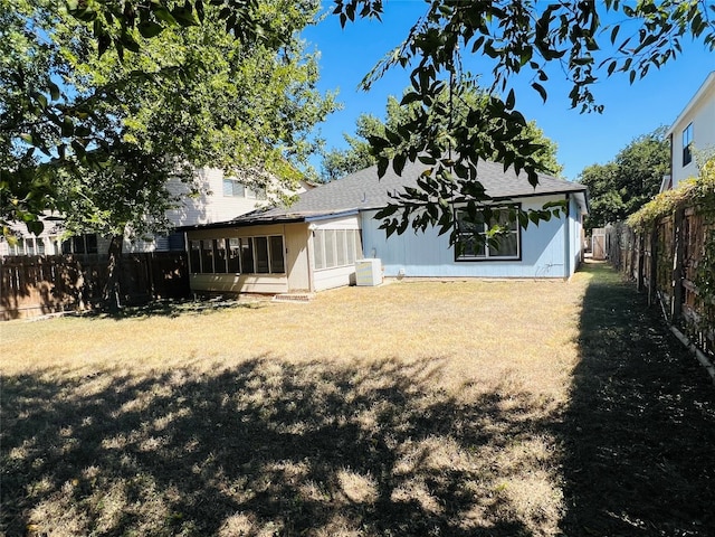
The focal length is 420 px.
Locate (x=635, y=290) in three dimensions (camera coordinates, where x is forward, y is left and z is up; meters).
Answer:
(9.95, -6.55, -0.51)

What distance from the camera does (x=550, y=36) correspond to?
1970mm

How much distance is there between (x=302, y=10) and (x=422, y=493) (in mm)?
12509

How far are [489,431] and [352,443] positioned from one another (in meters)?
1.10

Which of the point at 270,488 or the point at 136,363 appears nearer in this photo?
the point at 270,488

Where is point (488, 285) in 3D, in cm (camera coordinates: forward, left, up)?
(1238, -385, -51)

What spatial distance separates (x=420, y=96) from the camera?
63.3 inches

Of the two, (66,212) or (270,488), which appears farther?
(270,488)

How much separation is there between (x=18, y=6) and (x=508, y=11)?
11.2 m

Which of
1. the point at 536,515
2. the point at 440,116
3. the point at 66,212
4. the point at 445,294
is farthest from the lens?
the point at 445,294

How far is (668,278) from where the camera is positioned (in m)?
6.31

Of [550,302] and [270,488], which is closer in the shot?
[270,488]

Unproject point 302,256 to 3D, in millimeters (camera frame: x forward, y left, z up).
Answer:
(12609, 1654, 351)

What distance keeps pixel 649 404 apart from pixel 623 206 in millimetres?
31518

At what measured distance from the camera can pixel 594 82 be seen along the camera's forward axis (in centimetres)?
228

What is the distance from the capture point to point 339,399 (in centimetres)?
415

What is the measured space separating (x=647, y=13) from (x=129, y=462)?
436cm

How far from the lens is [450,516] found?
2391mm

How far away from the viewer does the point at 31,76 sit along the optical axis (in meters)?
2.42

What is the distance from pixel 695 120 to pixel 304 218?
1432 cm

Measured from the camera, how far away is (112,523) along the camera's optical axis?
8.09 ft

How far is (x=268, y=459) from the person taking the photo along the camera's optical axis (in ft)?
10.1

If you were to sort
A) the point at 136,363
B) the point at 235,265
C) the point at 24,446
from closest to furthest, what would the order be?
the point at 24,446
the point at 136,363
the point at 235,265
